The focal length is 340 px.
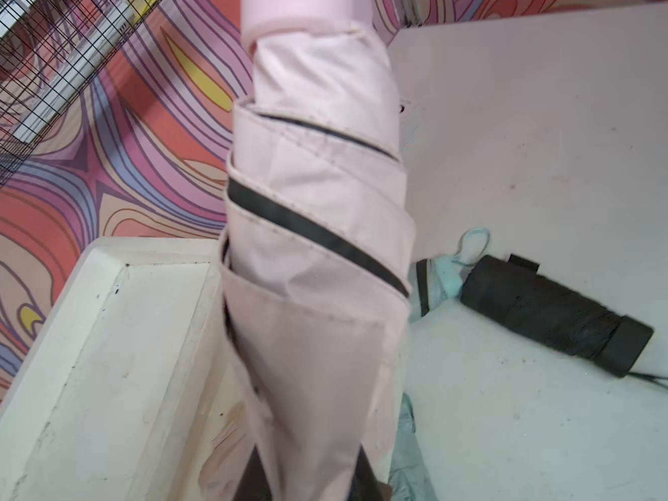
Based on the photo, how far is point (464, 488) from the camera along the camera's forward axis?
34.2 centimetres

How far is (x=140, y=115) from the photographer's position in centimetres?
50.5

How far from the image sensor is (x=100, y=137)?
47.5cm

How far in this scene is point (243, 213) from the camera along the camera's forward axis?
7.2cm

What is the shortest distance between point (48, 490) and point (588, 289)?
546 millimetres

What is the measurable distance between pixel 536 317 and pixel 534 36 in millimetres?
463

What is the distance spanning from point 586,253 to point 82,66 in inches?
21.43

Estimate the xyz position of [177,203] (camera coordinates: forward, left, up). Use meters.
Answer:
(0.580, 0.281, 0.078)

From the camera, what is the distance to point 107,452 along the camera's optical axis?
24.6cm

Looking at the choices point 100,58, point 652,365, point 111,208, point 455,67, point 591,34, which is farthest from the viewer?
point 455,67

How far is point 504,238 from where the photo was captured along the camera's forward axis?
1.480 ft

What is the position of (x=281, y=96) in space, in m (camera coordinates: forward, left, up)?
(0.077, 0.012, 0.033)

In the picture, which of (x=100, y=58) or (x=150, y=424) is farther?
(x=100, y=58)

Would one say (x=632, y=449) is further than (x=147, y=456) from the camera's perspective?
Yes

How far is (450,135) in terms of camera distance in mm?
573

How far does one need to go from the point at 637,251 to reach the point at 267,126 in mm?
453

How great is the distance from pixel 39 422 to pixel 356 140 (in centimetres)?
39.9

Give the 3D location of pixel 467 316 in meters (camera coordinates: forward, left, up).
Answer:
(0.423, -0.159, -0.076)

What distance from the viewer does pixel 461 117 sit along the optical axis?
0.578 metres

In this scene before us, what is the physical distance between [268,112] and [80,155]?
532mm

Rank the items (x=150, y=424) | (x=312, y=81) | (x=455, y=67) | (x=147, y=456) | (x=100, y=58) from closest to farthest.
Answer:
(x=312, y=81) → (x=147, y=456) → (x=150, y=424) → (x=100, y=58) → (x=455, y=67)

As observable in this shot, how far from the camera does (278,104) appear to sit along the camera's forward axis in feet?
0.255

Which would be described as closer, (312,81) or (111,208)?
(312,81)
